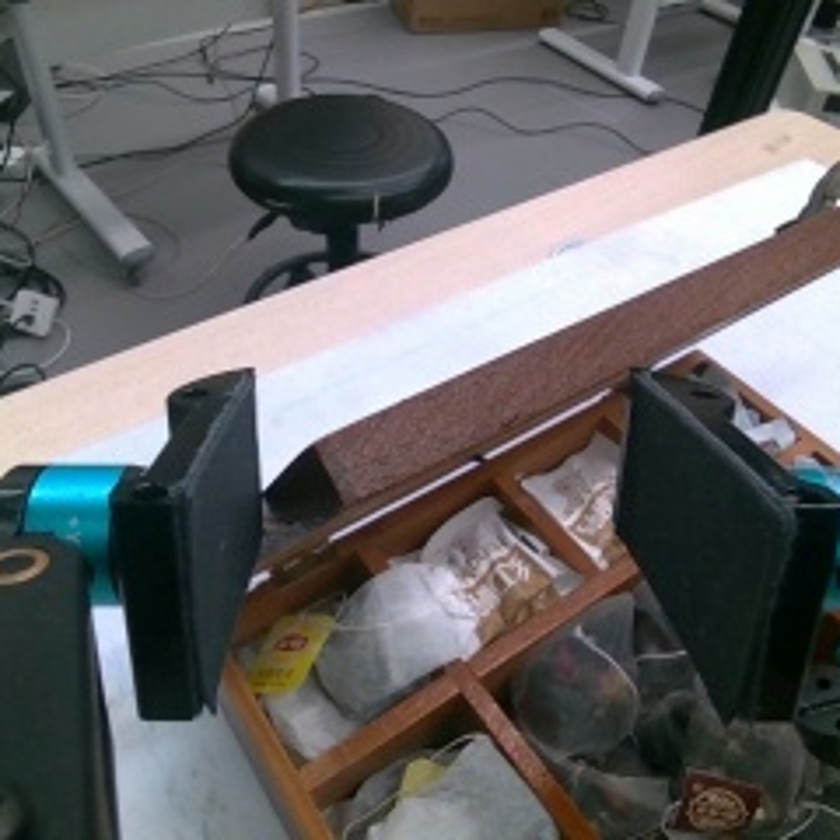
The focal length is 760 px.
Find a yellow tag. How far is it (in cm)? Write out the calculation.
Position in the image: (299, 631)
Opposite edges: (267, 692), (307, 618)
Size in the image = sqrt((307 - 267)^2 + (692 - 618)^2) = 84 px
Actual size ≈ 2.7 cm
Depth = focal length * actual size / size in the image = 760 * 2.7 / 84 = 24.4 cm
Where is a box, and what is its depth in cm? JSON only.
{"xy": [453, 708], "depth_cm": 24.1}
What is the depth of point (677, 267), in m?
0.488
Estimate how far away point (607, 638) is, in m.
0.256
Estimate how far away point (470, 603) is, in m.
0.263
